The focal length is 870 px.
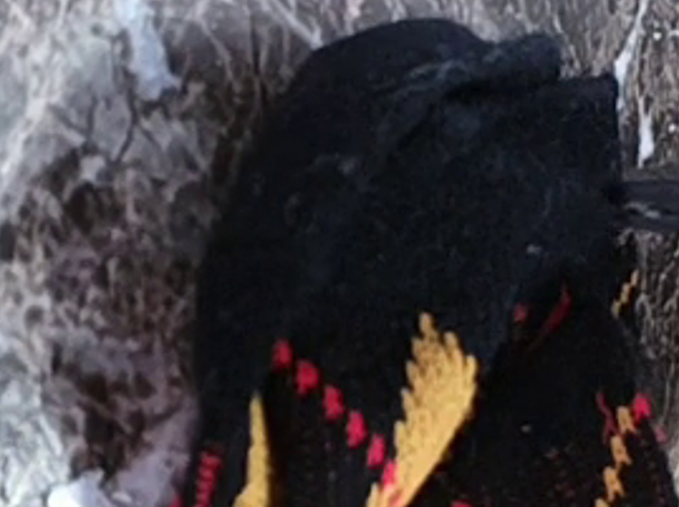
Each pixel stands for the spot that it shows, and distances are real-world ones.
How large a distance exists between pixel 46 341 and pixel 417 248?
0.127ft

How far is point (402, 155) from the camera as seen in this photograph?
0.089 m

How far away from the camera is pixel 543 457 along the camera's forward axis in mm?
93

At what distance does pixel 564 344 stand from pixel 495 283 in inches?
0.55

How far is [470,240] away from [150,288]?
0.035m

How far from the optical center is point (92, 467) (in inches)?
3.32

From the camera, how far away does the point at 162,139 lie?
0.087 m

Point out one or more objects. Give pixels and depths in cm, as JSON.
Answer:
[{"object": "roll", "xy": [410, 407], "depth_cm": 8.6}]

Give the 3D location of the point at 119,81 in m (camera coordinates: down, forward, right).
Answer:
(-0.017, 0.083, -0.022)

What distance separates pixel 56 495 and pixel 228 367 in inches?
0.87

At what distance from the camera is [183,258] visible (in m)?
0.090

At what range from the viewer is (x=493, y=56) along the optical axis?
9.5cm

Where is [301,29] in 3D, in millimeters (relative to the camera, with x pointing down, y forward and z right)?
(-26, 99, -4)

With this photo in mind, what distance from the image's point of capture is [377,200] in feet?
0.288

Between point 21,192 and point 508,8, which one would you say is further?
point 508,8

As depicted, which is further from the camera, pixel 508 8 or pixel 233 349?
pixel 508 8

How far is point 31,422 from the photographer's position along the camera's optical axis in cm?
8.0
